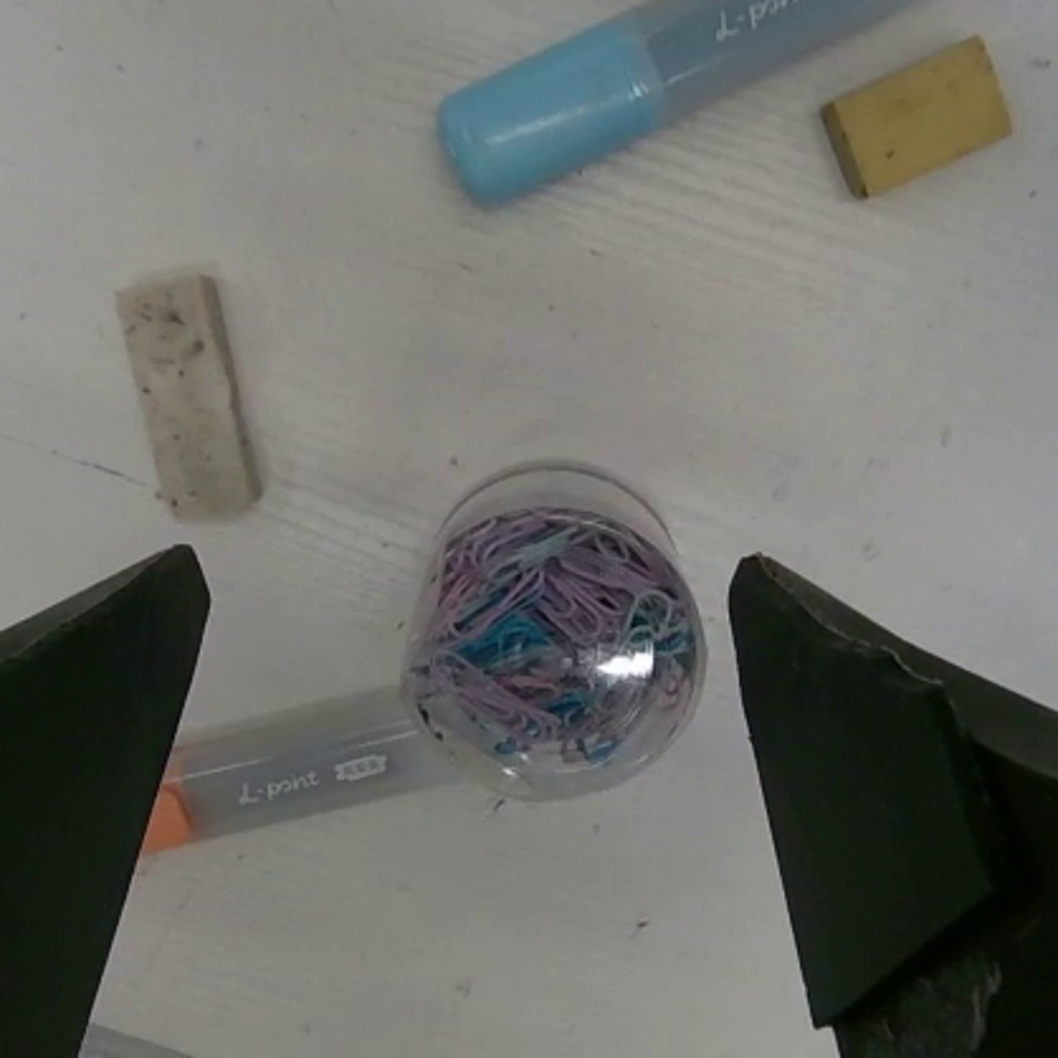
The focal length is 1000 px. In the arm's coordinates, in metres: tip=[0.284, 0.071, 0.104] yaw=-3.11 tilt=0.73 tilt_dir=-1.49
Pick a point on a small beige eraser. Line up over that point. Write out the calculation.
Small beige eraser: pixel (178, 342)
Spot straight below the gripper: (485, 510)
Error right in the picture ~ -0.071 m
Error up in the picture ~ 0.031 m
Picture right, in the arm's axes = (cos(yaw), sin(yaw)) = (cos(-3.11), sin(-3.11)) = (-1.000, -0.032)
Picture up, in the arm's axes = (-sin(yaw), cos(yaw)) = (0.032, -1.000)
Move = error right * picture right + error up * picture up = -0.071 * (-1.000, -0.032) + 0.031 * (0.032, -1.000) = (0.072, -0.029) m
Target = tip + move = (0.284, 0.071) + (0.072, -0.029) = (0.356, 0.042) m
Distance to move = sqrt(0.072**2 + (-0.029)**2) = 0.078 m
Lined up before moving (within 0.02 m)? 0.078 >= 0.02, so no
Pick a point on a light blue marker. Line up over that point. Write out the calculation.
Light blue marker: pixel (575, 102)
Spot straight below the gripper: (485, 510)
Error right in the picture ~ 0.018 m
Error up in the picture ~ 0.081 m
Picture right, in the arm's axes = (cos(yaw), sin(yaw)) = (cos(-3.11), sin(-3.11)) = (-1.000, -0.032)
Picture up, in the arm's axes = (-sin(yaw), cos(yaw)) = (0.032, -1.000)
Move = error right * picture right + error up * picture up = 0.018 * (-1.000, -0.032) + 0.081 * (0.032, -1.000) = (-0.015, -0.082) m
Target = tip + move = (0.284, 0.071) + (-0.015, -0.082) = (0.269, -0.011) m
Distance to move = sqrt((-0.015)**2 + (-0.082)**2) = 0.083 m
Lined up before moving (within 0.02 m)? 0.083 >= 0.02, so no
